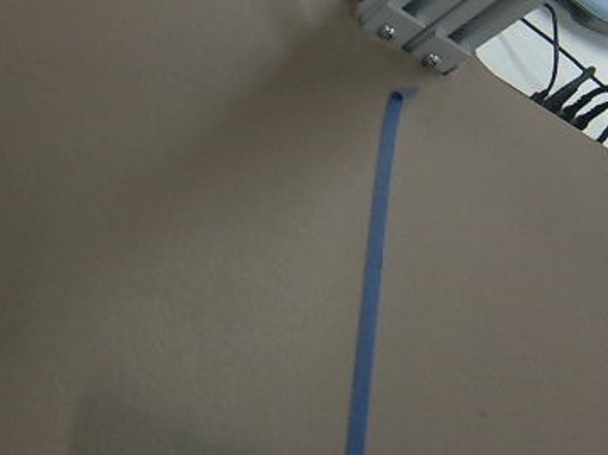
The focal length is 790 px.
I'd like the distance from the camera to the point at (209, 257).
The photo places the point at (209, 257) at a depth of 32.4 centimetres.
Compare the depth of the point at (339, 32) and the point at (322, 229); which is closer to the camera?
Of the two, the point at (339, 32) and the point at (322, 229), the one nearest the camera is the point at (322, 229).
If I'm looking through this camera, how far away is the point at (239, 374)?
The depth of the point at (239, 374) is 31.3 centimetres.
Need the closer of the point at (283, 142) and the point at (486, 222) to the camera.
Of the point at (283, 142) and the point at (486, 222), the camera is closer to the point at (283, 142).
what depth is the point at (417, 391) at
Measured from the camera, the point at (417, 391) is 36.7 centimetres away.
